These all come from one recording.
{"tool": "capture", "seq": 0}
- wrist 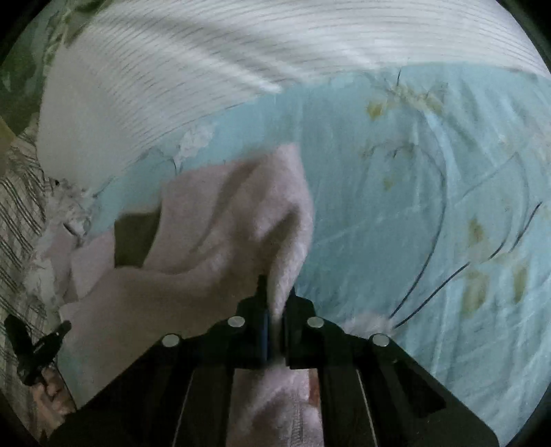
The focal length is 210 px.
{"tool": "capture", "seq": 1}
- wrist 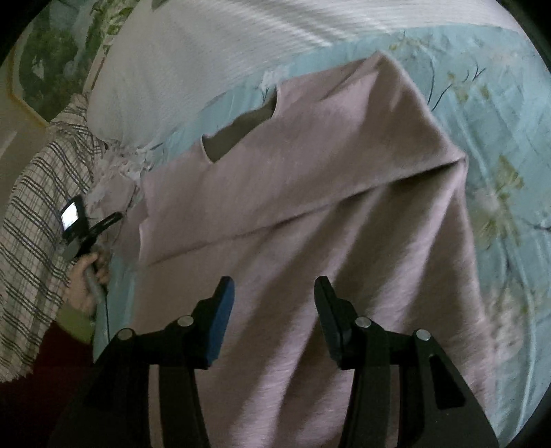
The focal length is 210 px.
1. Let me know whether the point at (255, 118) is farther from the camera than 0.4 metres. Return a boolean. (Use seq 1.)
False
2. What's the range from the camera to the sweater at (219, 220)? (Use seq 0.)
0.153 metres
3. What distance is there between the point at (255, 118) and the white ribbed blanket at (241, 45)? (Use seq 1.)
0.183 metres
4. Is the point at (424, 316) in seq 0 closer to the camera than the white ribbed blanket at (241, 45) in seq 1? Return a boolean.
True
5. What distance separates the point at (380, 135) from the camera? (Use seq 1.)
0.140 metres
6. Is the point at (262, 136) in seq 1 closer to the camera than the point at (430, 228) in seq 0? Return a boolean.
False
